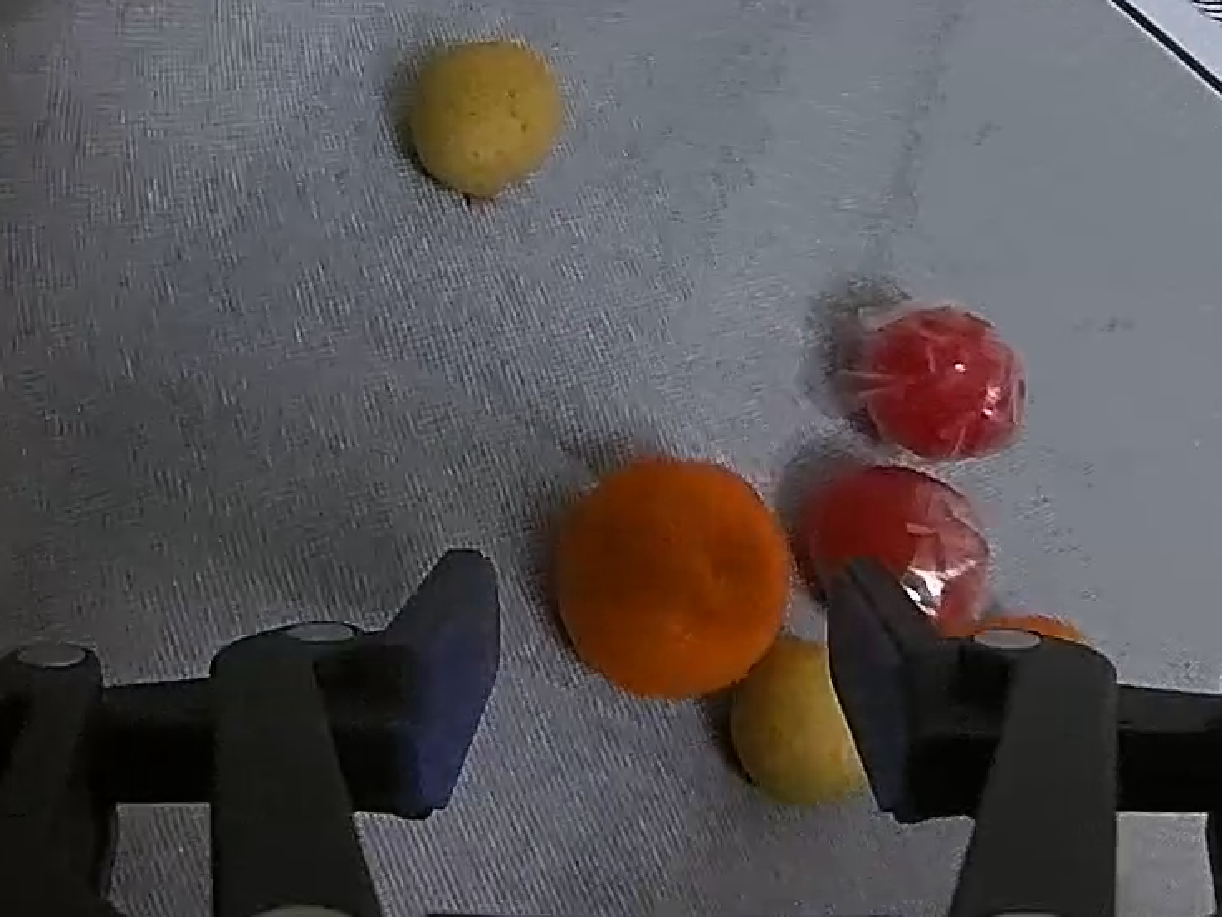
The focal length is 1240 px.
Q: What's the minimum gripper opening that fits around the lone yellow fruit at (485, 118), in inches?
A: I'd estimate 1.2 inches.
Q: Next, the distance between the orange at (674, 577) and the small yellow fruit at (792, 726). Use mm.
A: Approximately 34 millimetres.
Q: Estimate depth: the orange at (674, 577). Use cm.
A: Its depth is about 18.7 centimetres.
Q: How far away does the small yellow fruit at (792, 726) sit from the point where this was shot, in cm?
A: It's roughly 19.3 centimetres from the lens.
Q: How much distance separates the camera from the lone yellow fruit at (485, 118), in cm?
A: I'd estimate 21.1 centimetres.
